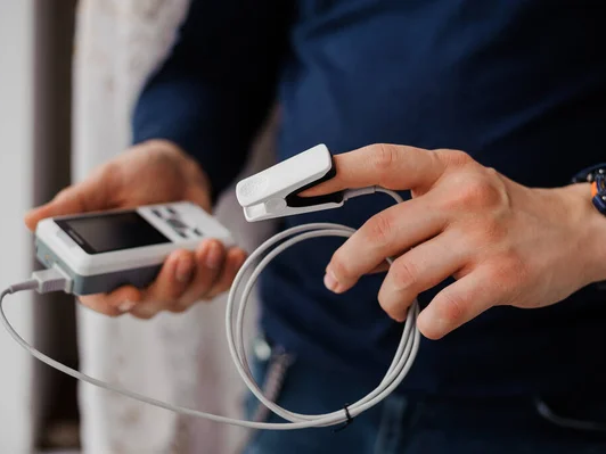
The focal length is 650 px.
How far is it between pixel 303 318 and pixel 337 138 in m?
0.21

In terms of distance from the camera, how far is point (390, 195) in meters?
0.39

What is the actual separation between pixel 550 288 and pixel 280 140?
385mm

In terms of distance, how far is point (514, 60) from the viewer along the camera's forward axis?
540 mm

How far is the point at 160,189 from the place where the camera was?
60 centimetres

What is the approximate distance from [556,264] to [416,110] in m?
0.20

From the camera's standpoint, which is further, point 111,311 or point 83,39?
point 83,39

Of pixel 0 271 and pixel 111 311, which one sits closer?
pixel 111 311

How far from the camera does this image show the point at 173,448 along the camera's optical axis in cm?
95

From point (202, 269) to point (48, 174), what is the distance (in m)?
0.67

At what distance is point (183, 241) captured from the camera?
51cm

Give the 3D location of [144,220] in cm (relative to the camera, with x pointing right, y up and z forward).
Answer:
(-13, 1, 54)

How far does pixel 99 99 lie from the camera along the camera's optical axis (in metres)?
0.87

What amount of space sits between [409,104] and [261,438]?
0.42 meters

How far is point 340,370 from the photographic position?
2.16 feet

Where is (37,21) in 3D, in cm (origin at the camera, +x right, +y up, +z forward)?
(-42, 32, 101)

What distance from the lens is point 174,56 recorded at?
29.3 inches

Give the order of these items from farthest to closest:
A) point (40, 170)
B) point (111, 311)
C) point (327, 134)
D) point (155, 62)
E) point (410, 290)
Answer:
1. point (40, 170)
2. point (155, 62)
3. point (327, 134)
4. point (111, 311)
5. point (410, 290)

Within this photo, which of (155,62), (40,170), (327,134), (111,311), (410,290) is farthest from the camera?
(40,170)

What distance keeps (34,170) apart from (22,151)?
33 mm

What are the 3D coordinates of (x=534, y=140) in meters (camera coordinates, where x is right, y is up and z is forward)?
(0.19, 0.07, 0.54)

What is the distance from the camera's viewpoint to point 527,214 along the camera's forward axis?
39 cm

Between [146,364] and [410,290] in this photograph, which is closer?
[410,290]
